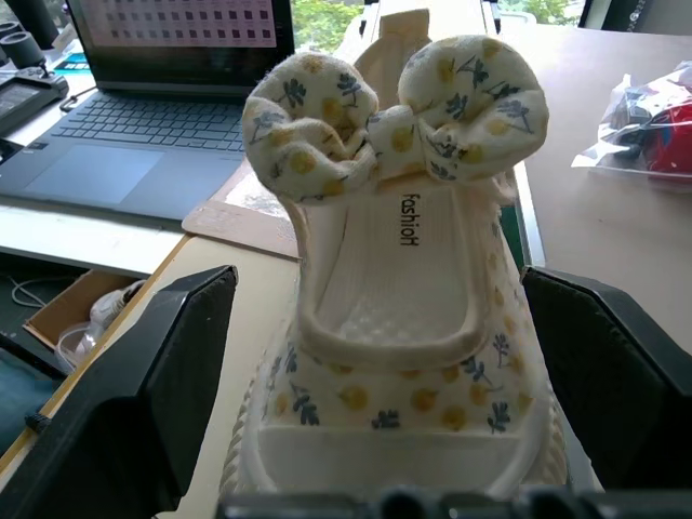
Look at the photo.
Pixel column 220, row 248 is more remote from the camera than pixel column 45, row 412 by 7.6 centimeters.
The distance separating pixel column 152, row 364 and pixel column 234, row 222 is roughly 22.5 centimeters.
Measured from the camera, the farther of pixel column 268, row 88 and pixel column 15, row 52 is pixel column 15, row 52.
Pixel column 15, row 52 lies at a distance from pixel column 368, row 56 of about 92.6 centimeters.
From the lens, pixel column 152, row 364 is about 6.1 centimeters away.
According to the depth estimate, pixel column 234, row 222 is 27.8 centimeters from the camera.
